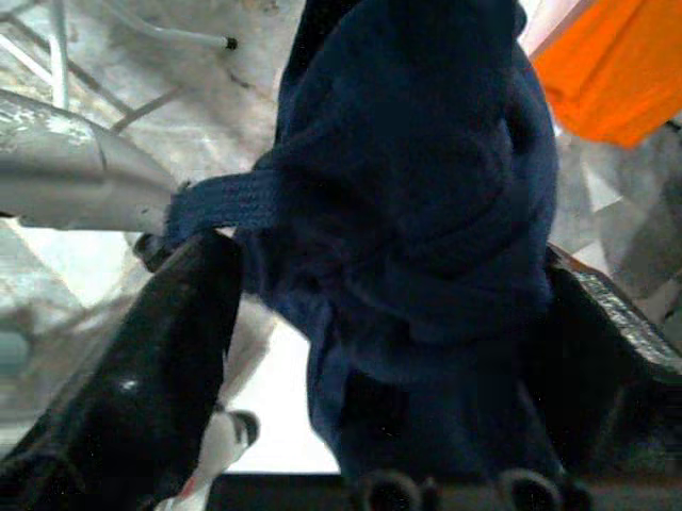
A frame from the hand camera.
Input: So how far away from us is point (636,238) in this picture?
(1) 4.096 m
(2) 2.005 m
(3) 0.982 m
Output: 3
Input: Taking point (596,335) as the reference, how far behind it is point (598,100) in depth?
(1) 0.932 m
(2) 0.474 m
(3) 0.664 m
Output: 3
Input: What is the direct line distance between point (149,190) and point (150,126)?
(1) 2.615 m
(2) 0.586 m
(3) 0.277 m
(4) 1.238 m
Output: 2
Input: Is the camera more than 2 m away from point (171,23)?
(1) No
(2) Yes
Output: 1
Input: Can you tell if point (150,126) is closer to the camera than point (149,190)?
(1) Yes
(2) No
Output: 2
Input: What's the depth to point (501,452)?
(1) 0.247 m
(2) 0.137 m
(3) 0.076 m
(4) 0.445 m
Output: 3
